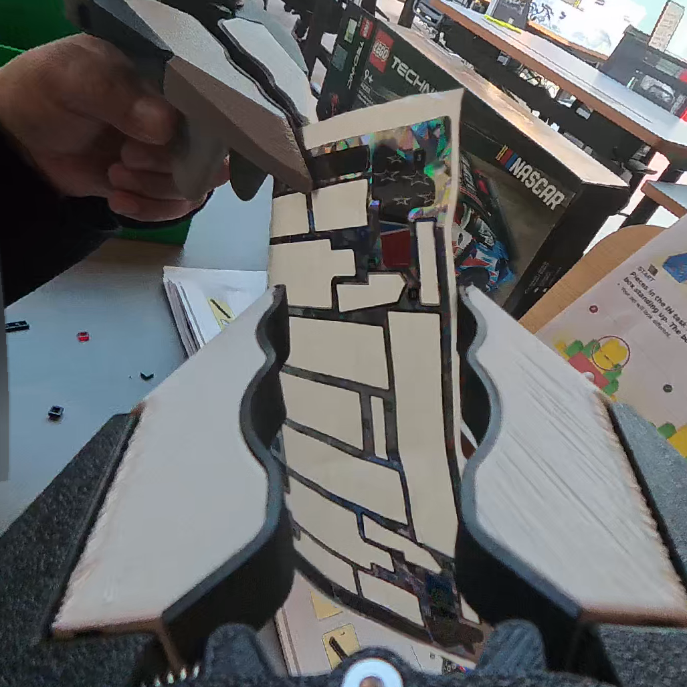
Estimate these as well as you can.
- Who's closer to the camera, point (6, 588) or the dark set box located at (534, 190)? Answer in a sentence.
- Point (6, 588) is in front.
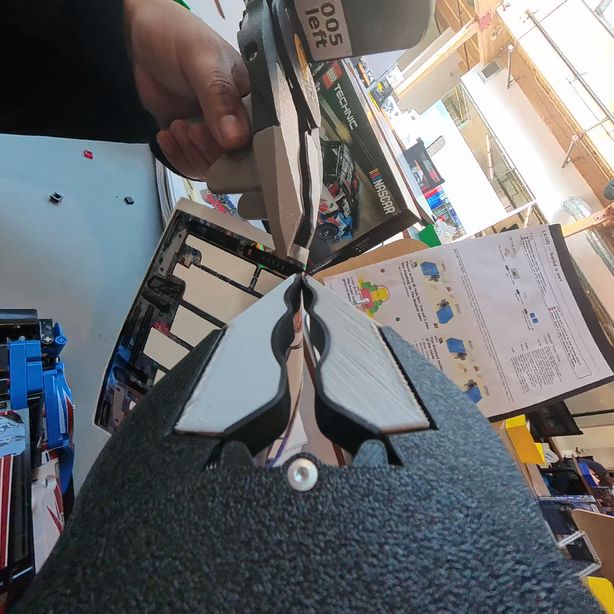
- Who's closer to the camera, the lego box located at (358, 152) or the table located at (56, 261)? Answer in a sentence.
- The table is in front.
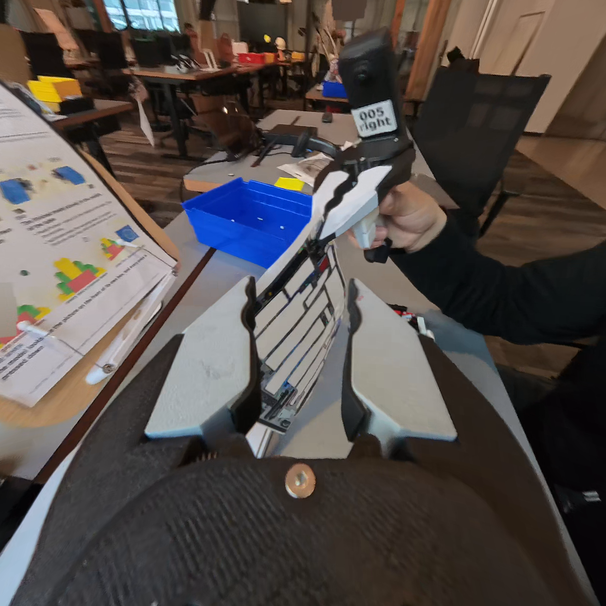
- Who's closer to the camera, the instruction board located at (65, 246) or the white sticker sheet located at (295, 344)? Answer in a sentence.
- The white sticker sheet is in front.
